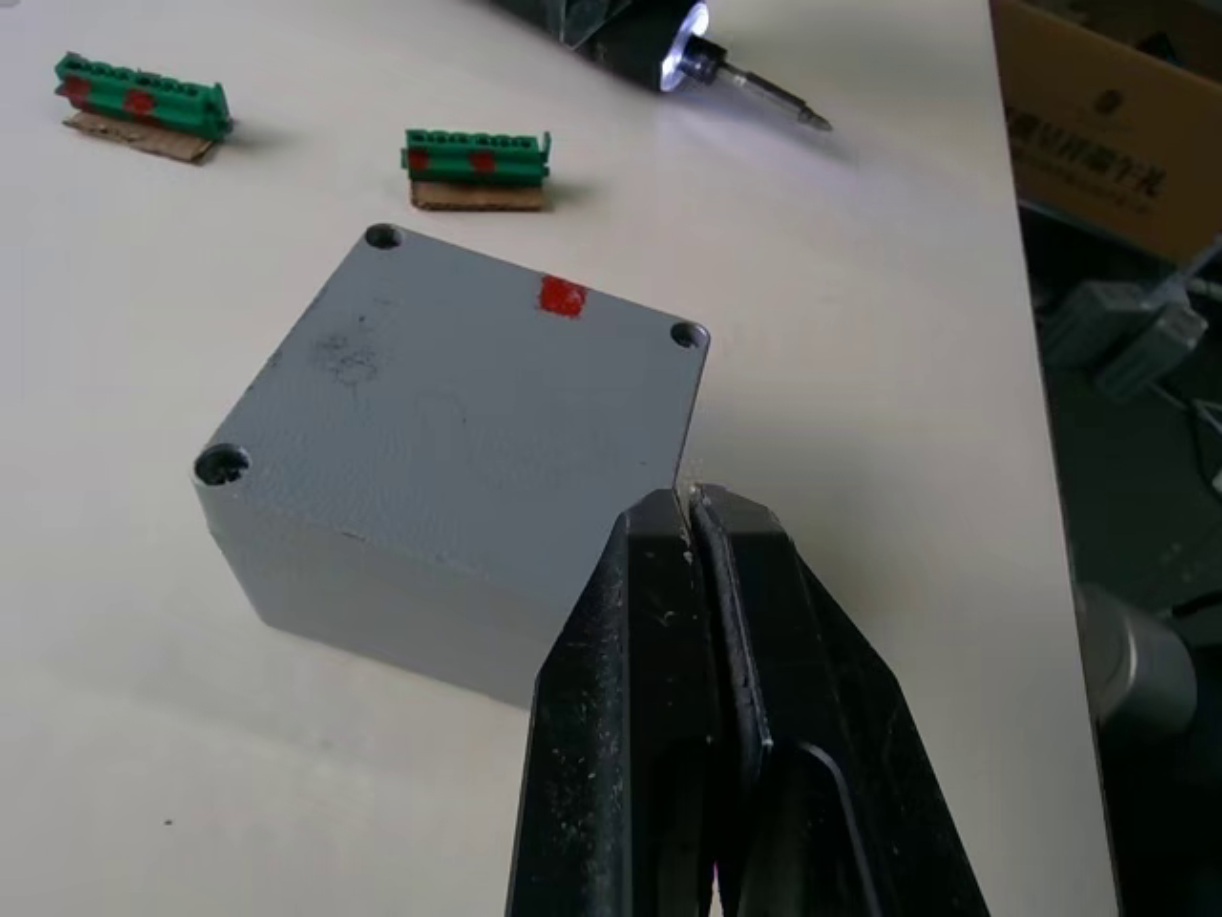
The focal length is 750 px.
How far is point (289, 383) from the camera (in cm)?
13.3
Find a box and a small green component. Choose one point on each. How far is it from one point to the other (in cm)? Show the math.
Box: at (1110, 176), depth: about 130.4 cm
Small green component: at (434, 153), depth: about 24.2 cm
Offset in the image plane: about 101.6 cm
Depth offset = 130.4 - 24.2 = 106.2 cm
Distance = sqrt(offset in the image plane^2 + depth offset^2) = sqrt(101.6^2 + 106.2^2) = 147.0 cm
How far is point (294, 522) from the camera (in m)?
0.119
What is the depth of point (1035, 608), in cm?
21.0
